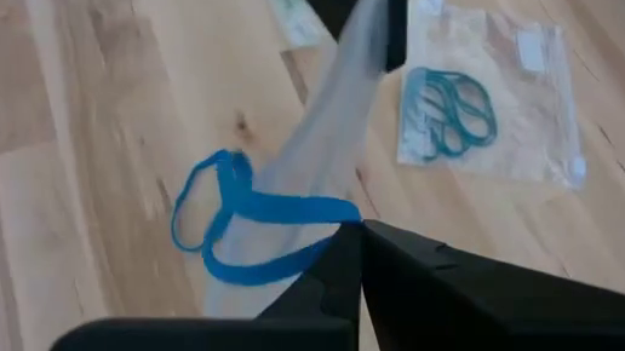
The z-distance from the camera to the point at x=96, y=45 is 31.2 cm.
The z-distance from the camera to the point at x=32, y=173 is 27.5 cm.
The z-distance from the camera to the point at x=568, y=195 is 30.4 cm.
The z-distance from the camera to the point at x=224, y=299 is 25.9 cm.
